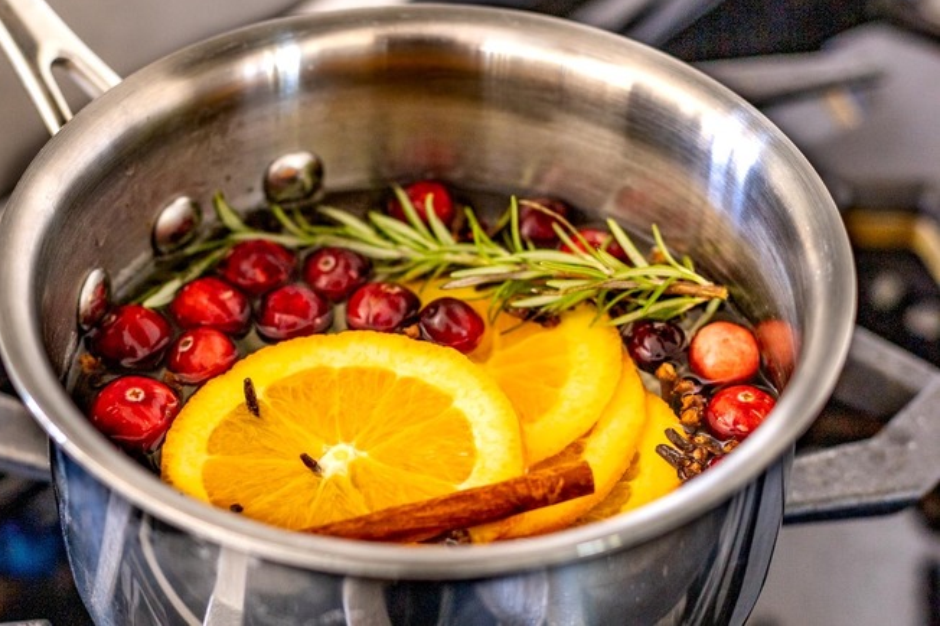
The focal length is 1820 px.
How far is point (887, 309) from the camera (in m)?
0.473
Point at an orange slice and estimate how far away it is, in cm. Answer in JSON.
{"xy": [342, 430], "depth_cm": 35.9}
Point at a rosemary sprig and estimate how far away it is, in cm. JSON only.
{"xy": [486, 260], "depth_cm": 40.6}
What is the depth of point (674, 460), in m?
0.370
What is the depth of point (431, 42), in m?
0.416
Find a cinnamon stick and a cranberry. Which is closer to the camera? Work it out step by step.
Cinnamon stick: pixel (466, 508), depth ≈ 33.8 cm
Cranberry: pixel (134, 411), depth ≈ 37.3 cm
Depths: 33.8 < 37.3
Answer: cinnamon stick
